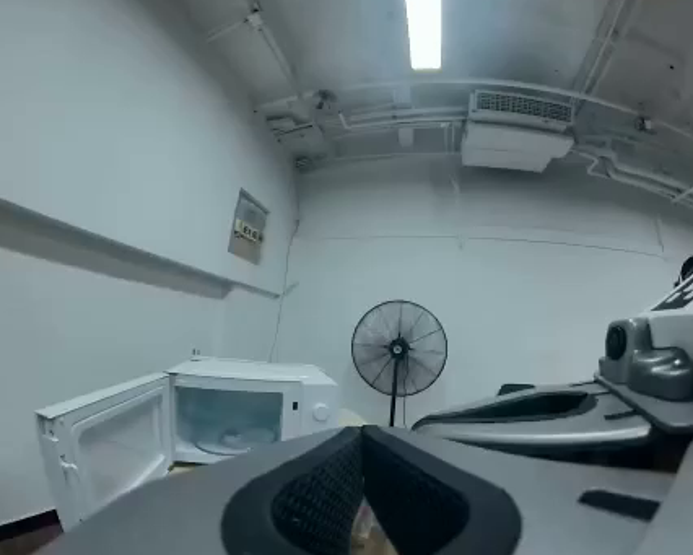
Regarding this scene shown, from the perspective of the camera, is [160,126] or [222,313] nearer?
[160,126]

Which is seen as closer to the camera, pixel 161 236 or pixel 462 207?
pixel 161 236

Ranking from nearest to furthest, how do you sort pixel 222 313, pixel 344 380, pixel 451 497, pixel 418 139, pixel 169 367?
pixel 451 497 < pixel 169 367 < pixel 222 313 < pixel 344 380 < pixel 418 139

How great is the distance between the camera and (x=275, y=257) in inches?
95.19

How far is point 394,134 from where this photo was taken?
7.932 ft

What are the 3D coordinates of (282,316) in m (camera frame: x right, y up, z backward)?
(-0.658, -0.394, -2.446)

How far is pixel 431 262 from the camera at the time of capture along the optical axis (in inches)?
87.47

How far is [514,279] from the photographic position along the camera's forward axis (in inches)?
77.95

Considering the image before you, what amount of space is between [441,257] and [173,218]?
2.131 meters

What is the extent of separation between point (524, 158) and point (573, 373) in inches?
80.33

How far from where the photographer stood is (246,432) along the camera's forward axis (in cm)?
65.3

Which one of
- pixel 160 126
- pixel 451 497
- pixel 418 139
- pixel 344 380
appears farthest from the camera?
pixel 418 139

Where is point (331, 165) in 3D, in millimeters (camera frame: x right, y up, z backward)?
(-184, 1324, -2794)

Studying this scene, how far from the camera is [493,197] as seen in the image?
2.207 meters

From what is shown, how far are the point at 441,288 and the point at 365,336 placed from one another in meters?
0.820

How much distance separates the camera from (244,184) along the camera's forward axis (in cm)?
194.3

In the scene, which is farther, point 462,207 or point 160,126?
point 462,207

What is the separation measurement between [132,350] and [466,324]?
2.453 metres

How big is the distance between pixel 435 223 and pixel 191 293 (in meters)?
2.181

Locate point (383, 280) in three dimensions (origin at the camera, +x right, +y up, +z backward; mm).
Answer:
(344, -29, -2297)

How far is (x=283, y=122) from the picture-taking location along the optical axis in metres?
2.162

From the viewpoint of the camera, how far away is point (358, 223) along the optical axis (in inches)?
99.16

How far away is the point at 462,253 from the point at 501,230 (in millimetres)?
465
